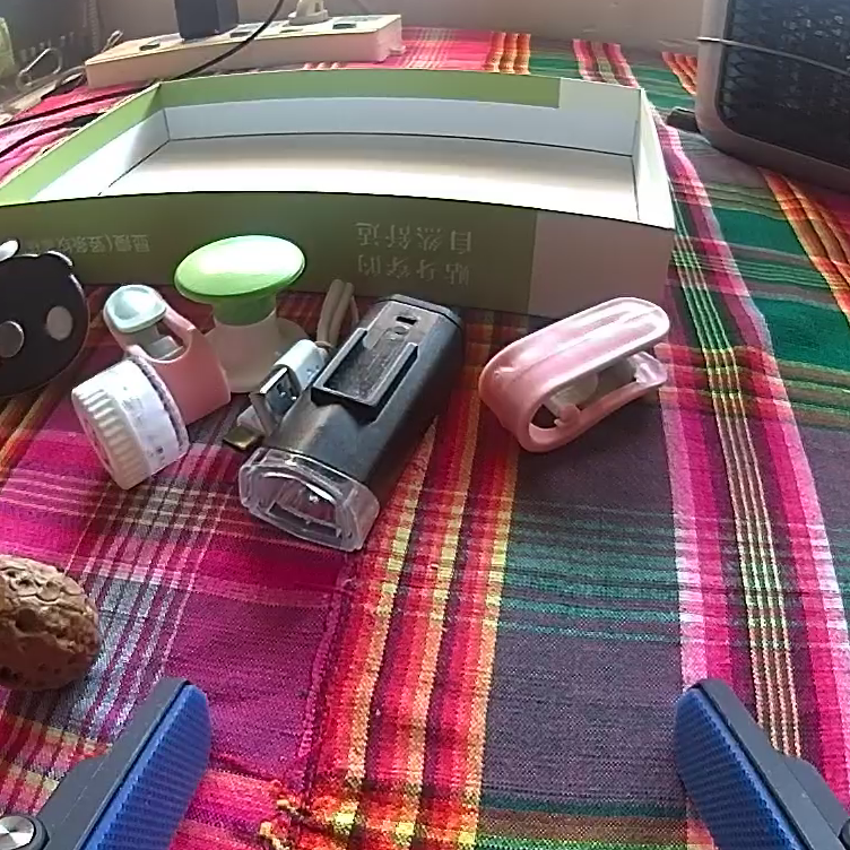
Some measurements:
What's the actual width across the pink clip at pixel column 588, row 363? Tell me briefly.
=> Around 0.025 m across.
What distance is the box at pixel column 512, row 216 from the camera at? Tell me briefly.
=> Maybe 0.171 m.
